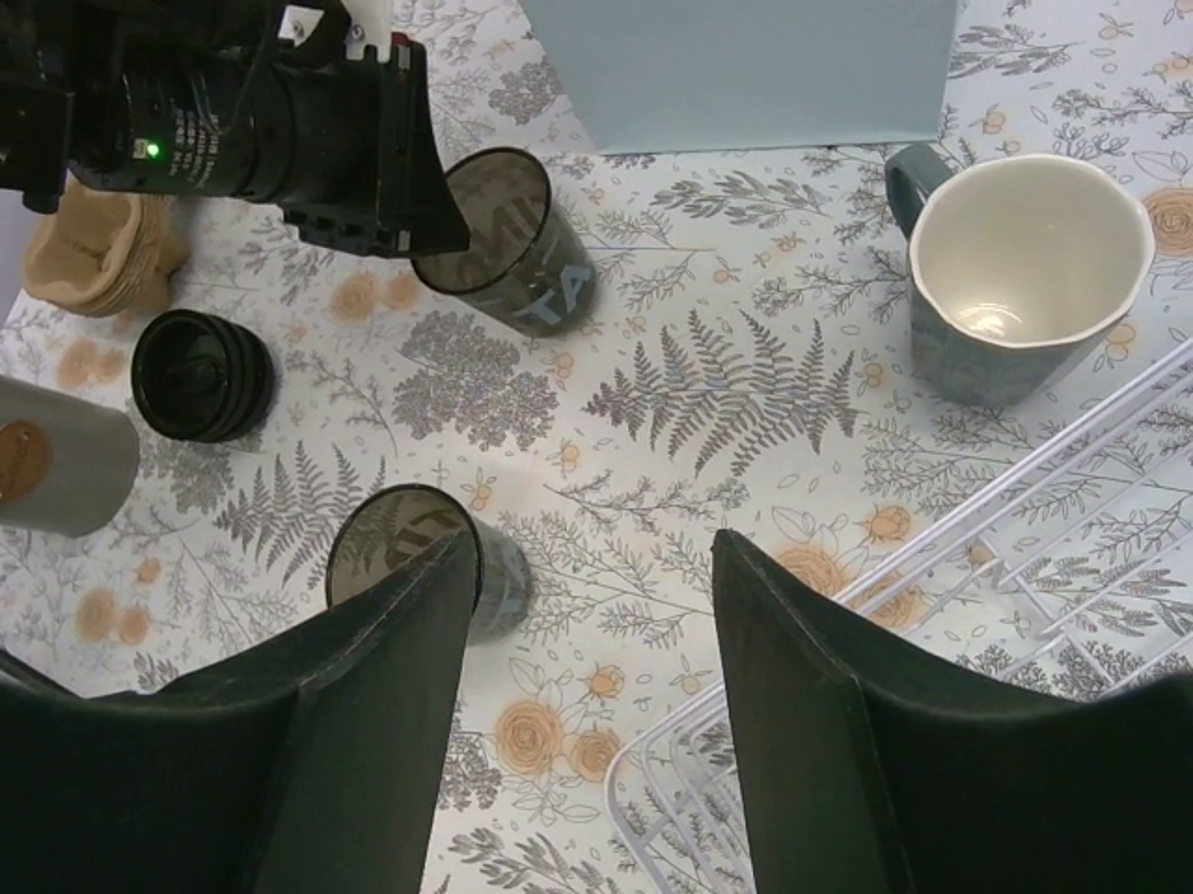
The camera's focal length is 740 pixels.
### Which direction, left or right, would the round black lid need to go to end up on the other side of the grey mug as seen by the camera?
right

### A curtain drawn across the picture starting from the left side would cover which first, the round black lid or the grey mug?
the round black lid

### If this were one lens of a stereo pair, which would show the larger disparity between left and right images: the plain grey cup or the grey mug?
the grey mug

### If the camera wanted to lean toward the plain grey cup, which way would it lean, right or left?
left

